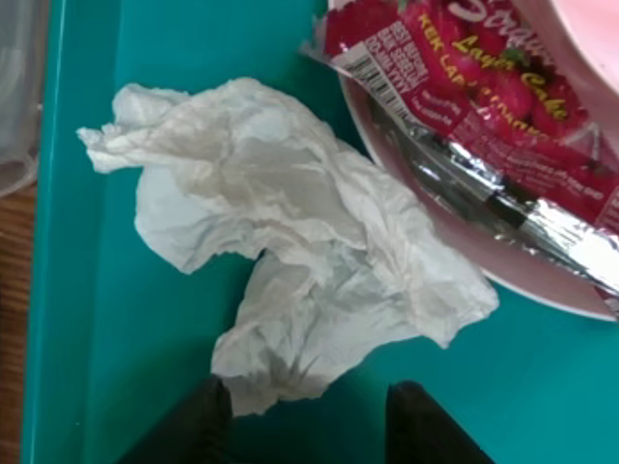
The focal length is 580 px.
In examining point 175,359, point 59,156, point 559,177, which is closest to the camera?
point 559,177

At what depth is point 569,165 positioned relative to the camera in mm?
146

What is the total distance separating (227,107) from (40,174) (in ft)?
0.21

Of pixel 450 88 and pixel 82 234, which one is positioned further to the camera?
pixel 82 234

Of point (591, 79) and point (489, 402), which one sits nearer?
point (591, 79)

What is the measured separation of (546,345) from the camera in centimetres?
18.8

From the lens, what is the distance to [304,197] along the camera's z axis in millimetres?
163

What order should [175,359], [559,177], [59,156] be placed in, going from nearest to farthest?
[559,177] < [59,156] < [175,359]

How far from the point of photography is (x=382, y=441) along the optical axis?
0.20 meters

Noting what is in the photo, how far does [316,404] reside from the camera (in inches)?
7.78

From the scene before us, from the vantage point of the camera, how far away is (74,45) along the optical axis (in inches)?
6.83

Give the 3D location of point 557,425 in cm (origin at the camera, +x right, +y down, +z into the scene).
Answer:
(8.1, 6.3, 19.2)

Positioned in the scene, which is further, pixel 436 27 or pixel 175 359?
pixel 175 359

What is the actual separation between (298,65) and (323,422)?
11.8 cm

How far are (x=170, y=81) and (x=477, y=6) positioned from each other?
0.10 meters

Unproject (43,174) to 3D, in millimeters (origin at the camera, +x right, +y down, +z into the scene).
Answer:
(-82, -18, 178)

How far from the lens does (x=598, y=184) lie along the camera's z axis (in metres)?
0.14

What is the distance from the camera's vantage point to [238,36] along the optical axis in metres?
0.18

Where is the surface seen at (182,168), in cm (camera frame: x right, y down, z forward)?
(-3.6, -1.8, 16.5)

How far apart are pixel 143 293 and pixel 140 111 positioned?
0.06 meters

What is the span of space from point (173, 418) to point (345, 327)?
0.11 m

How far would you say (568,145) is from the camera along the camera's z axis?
15.5 cm

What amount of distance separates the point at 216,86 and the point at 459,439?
0.14 meters
